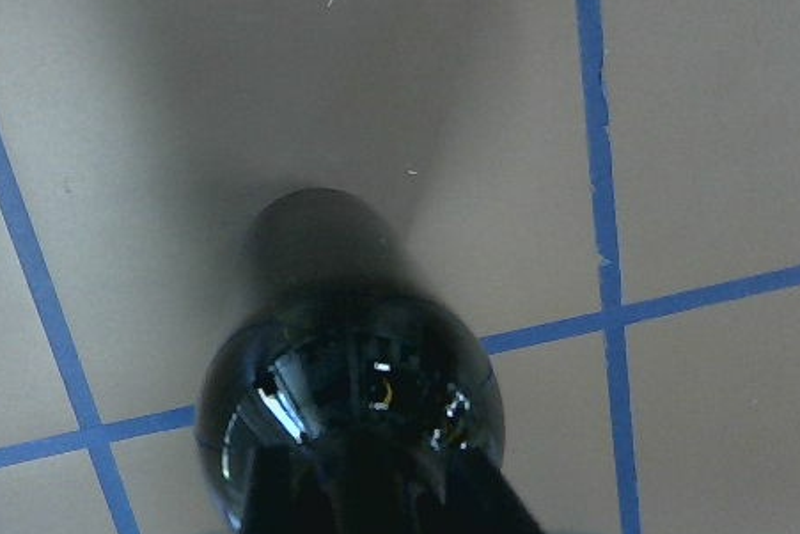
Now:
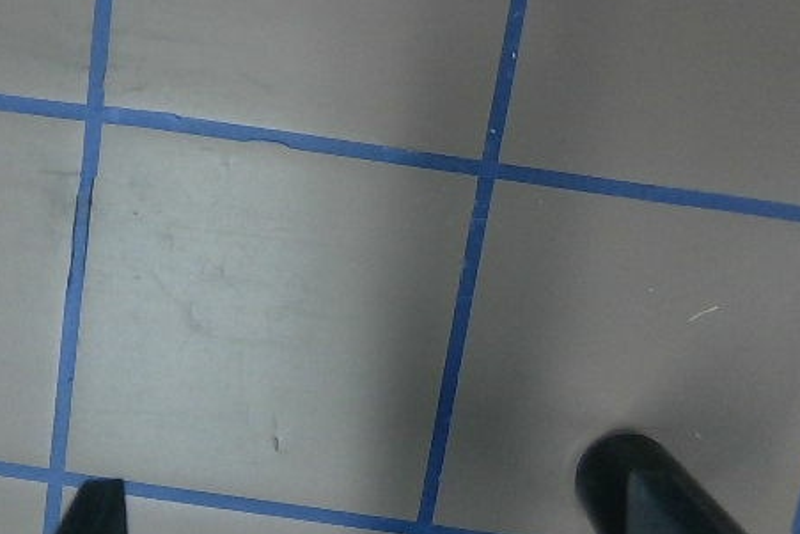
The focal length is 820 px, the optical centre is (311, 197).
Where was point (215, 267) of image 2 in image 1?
out of view
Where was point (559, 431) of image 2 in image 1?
[214, 240]
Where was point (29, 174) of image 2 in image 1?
out of view
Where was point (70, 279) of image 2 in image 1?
out of view
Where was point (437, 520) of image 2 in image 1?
[109, 416]
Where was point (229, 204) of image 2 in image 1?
out of view
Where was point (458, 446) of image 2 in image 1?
[84, 312]
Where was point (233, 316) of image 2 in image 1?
out of view
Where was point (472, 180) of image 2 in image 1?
out of view
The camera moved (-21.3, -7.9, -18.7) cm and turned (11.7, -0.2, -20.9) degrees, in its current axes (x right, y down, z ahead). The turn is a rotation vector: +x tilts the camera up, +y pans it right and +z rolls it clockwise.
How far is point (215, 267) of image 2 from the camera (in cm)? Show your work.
In image 1: out of view, so can't triangulate
Depth ≈ 50.9 cm
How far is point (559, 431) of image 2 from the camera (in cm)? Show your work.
In image 1: (214, 240)
Lens distortion: small
With the camera's turn undone = (214, 240) rotated by (-11.7, 0.2, 20.9) degrees = (174, 370)
Shift in x = 174 − 559 = -385 px
Pixels from centre = 174 − 311 = -137 px
Depth = (focal length × move right − pixels from centre × move ahead) ÷ shift = (820 × (-21.3) − (-137) × (-18.7)) ÷ (-385) = (-17466 − 2561.9) ÷ (-385) = -20027.9 ÷ (-385) = 52.0 cm
